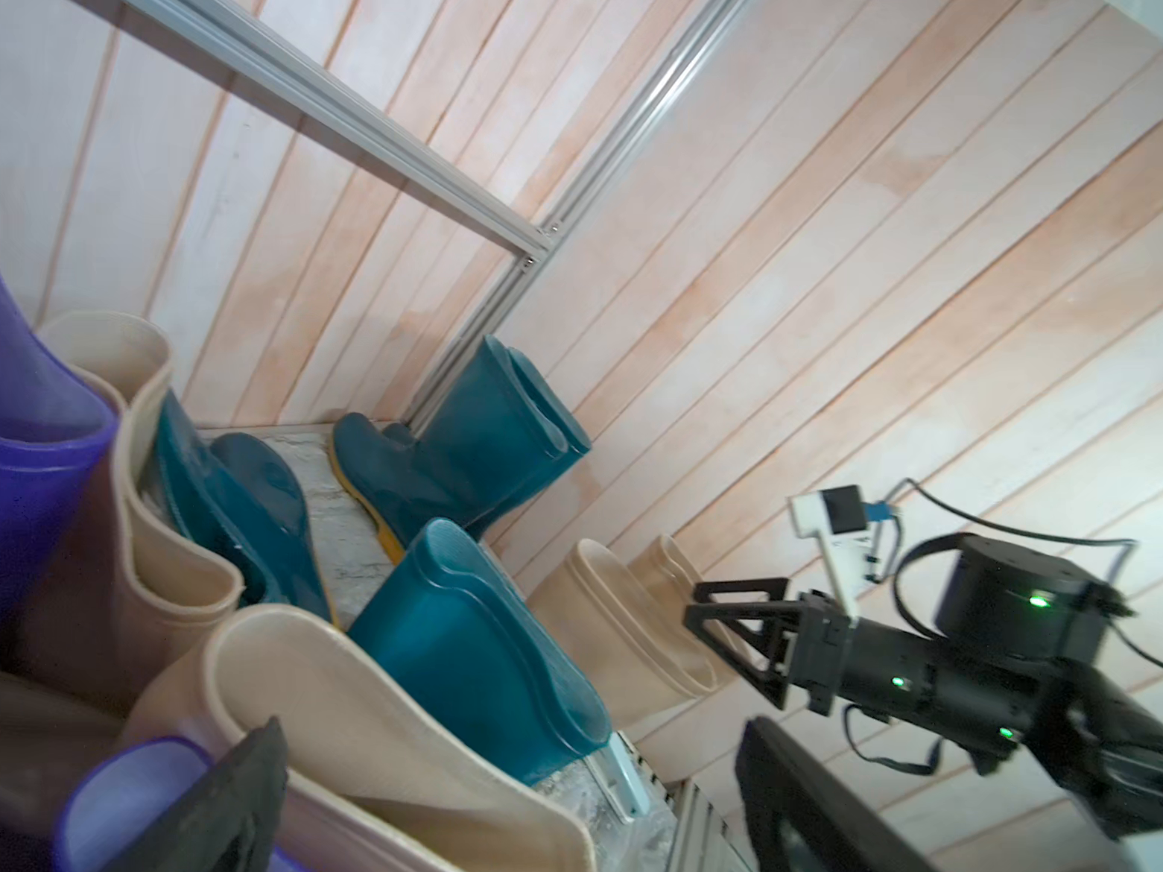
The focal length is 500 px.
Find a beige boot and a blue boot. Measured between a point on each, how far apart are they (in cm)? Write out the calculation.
Beige boot: at (369, 750), depth ≈ 17.4 cm
Blue boot: at (503, 439), depth ≈ 56.1 cm
Difference across the image ≈ 12.0 cm
Depth difference = 56.1 − 17.4 = 38.7 cm
Distance = √(difference across the image² + depth difference²) = √(12.0² + 38.7²) = 40.5 cm
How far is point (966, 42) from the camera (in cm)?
55.9
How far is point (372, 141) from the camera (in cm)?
45.9
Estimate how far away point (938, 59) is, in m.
0.570
